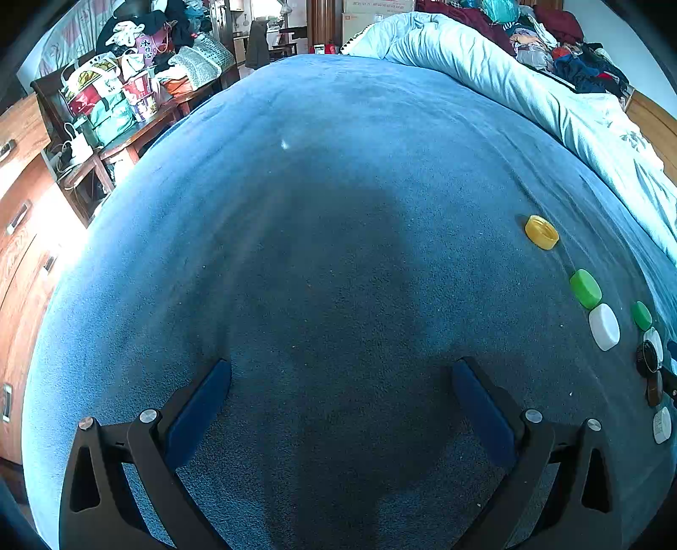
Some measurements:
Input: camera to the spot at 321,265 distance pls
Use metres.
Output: 0.137 m
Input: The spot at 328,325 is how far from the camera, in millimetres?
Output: 119 mm
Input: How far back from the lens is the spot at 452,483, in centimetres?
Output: 7.8 cm
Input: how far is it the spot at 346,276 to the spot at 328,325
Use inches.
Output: 1.1 in
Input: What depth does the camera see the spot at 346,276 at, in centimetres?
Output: 13.4 cm
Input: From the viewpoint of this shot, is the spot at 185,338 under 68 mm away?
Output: Nope
